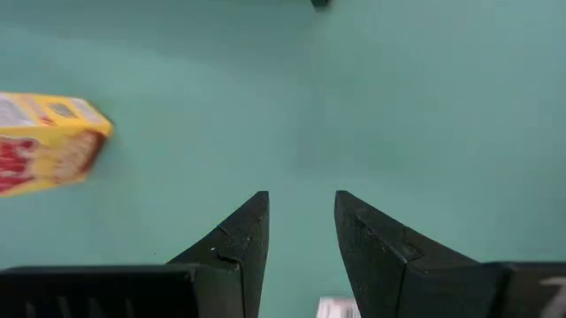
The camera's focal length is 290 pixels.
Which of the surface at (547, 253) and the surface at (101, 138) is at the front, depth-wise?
The surface at (547, 253) is nearer.

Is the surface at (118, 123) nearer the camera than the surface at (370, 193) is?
nope

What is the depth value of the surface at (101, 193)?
Its depth is about 29.5 cm.

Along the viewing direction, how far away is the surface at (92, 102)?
28.5 cm.

